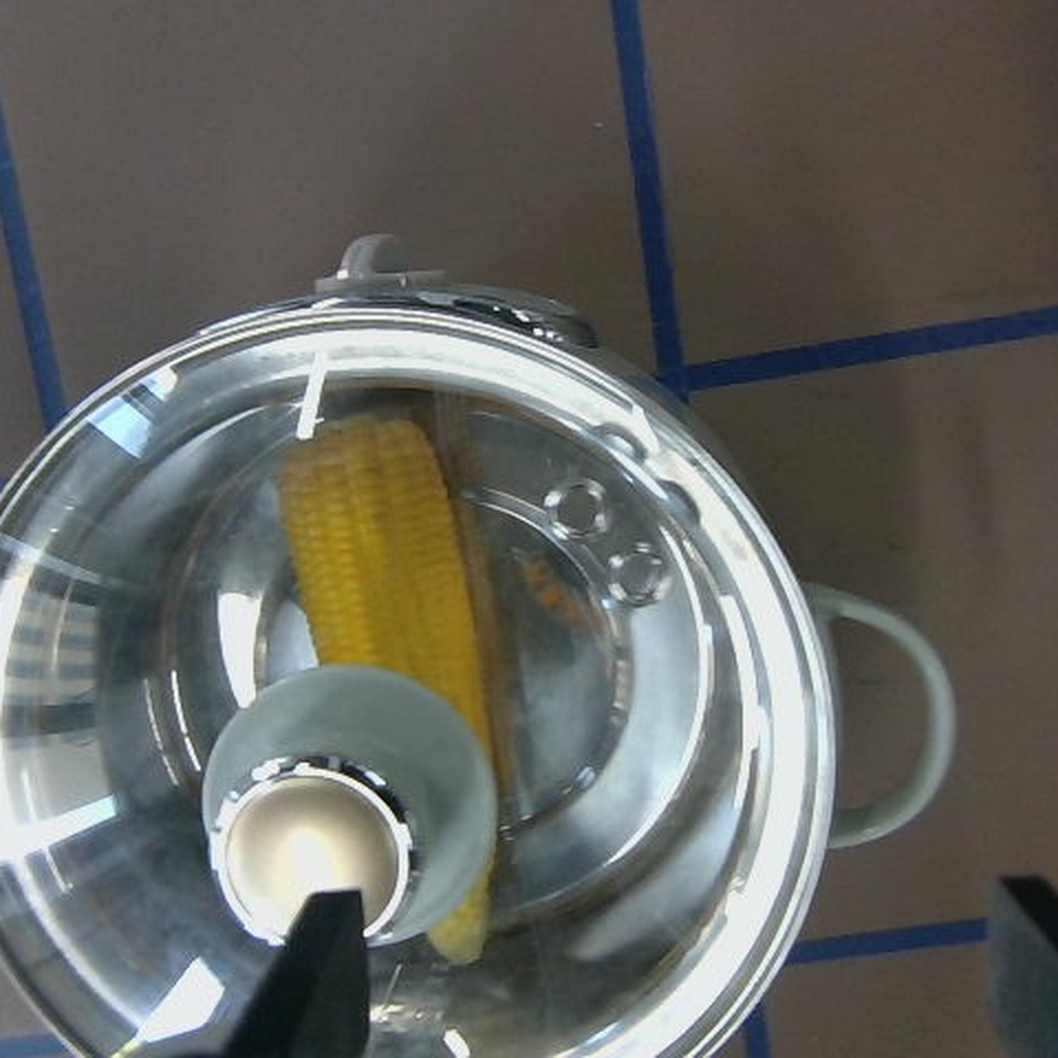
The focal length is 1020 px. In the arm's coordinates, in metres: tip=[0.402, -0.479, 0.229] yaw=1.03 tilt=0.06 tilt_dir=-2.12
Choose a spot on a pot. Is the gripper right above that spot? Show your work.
Pot: at (380, 596)
Where the gripper would land: (665, 663)
Gap right in the picture ≈ -0.085 m
Gap up in the picture ≈ 0.027 m
Picture right, in the arm's axes = (cos(yaw), sin(yaw)) = (cos(1.03), sin(1.03)) = (0.515, 0.857)
Picture up, in the arm's axes = (-sin(yaw), cos(yaw)) = (-0.857, 0.515)
Move = gap right * picture right + gap up * picture up = -0.085 * (0.515, 0.857) + 0.027 * (-0.857, 0.515) = (-0.067, -0.059) m
New position = tip + move = (0.402, -0.479) + (-0.067, -0.059) = (0.335, -0.538) m
Distance to move = sqrt((-0.067)^2 + (-0.059)^2) = 0.089 m
Lined up (within 0.02 m)? 0.089 >= 0.02, so no
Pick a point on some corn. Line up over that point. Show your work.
Corn: at (364, 508)
Where the gripper would land: (665, 663)
Gap right in the picture ≈ -0.089 m
Gap up in the picture ≈ 0.053 m
Picture right, in the arm's axes = (cos(yaw), sin(yaw)) = (cos(1.03), sin(1.03)) = (0.515, 0.857)
Picture up, in the arm's axes = (-sin(yaw), cos(yaw)) = (-0.857, 0.515)
Move = gap right * picture right + gap up * picture up = -0.089 * (0.515, 0.857) + 0.053 * (-0.857, 0.515) = (-0.091, -0.049) m
New position = tip + move = (0.402, -0.479) + (-0.091, -0.049) = (0.311, -0.528) m
Distance to move = sqrt((-0.091)^2 + (-0.049)^2) = 0.103 m
Lined up to begin with (within 0.02 m)? 0.103 >= 0.02, so no
